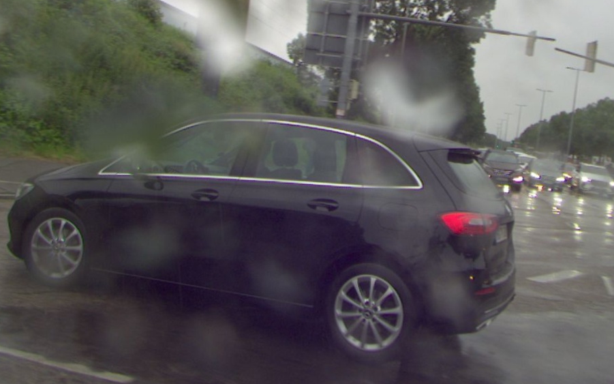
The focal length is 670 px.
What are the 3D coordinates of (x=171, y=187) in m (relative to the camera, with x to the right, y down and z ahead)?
(-1.03, -0.05, 5.19)

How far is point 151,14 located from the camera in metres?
32.0

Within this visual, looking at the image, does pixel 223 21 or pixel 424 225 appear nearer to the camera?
pixel 424 225

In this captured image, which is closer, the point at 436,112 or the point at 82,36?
the point at 82,36

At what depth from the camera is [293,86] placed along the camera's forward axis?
1926 inches

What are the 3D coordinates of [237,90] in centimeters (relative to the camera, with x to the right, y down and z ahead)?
(-349, -494, 3362)

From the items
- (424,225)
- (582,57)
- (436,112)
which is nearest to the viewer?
(424,225)

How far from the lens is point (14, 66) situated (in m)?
17.6

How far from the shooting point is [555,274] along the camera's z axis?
9.09 meters

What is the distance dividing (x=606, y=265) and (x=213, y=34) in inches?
712

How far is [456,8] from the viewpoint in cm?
3806

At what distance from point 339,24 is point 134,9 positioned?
13.5m

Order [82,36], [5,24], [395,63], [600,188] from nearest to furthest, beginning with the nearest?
[5,24] → [82,36] → [600,188] → [395,63]

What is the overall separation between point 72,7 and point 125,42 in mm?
2160

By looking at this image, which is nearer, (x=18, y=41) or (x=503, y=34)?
(x=18, y=41)

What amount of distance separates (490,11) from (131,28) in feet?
72.3

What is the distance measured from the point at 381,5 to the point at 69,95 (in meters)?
25.0

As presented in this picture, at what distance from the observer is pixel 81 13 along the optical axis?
888 inches

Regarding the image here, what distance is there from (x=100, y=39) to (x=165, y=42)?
23.9 ft

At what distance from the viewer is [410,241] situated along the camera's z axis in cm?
425

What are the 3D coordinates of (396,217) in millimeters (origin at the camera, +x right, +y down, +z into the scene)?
(566, 146, 4270)

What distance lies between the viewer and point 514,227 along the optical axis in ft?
14.2

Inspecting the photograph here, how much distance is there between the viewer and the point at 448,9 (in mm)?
38410
